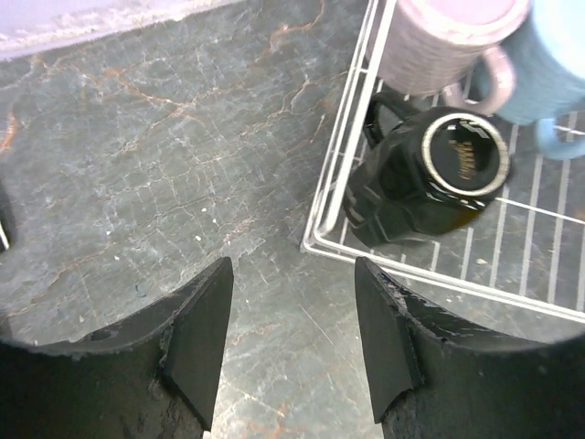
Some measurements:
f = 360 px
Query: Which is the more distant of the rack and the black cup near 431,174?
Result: rack
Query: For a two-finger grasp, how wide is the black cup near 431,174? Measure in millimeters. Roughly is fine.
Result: 86
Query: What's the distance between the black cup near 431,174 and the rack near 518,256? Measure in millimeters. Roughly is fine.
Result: 228
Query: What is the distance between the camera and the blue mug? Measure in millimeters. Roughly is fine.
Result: 244
